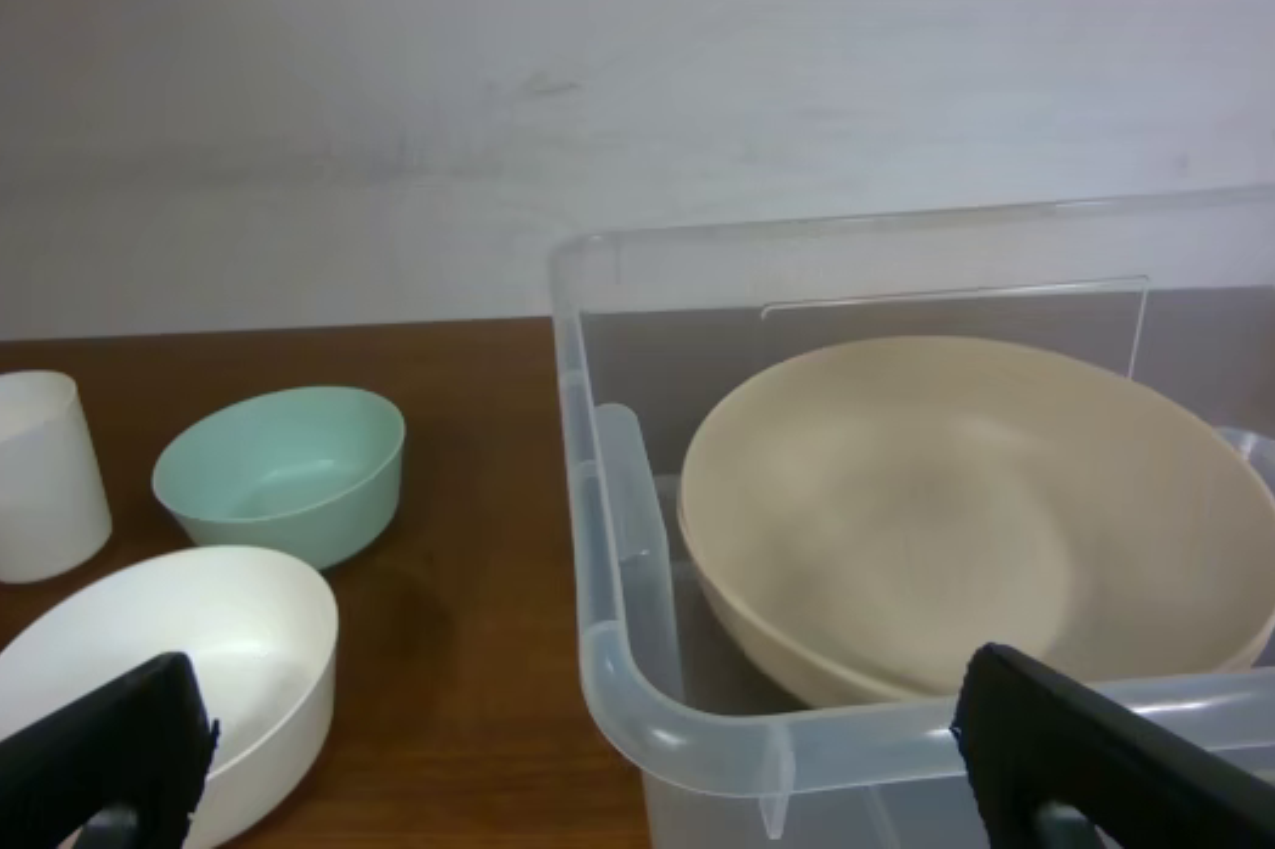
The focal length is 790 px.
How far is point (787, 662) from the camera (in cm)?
24.4
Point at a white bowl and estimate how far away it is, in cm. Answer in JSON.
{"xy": [225, 604], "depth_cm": 31.5}
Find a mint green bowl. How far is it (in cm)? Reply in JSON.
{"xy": [278, 475], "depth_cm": 43.2}
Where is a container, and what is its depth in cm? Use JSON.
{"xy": [1198, 290], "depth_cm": 38.2}
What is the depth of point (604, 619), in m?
0.156
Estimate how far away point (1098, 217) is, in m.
0.362
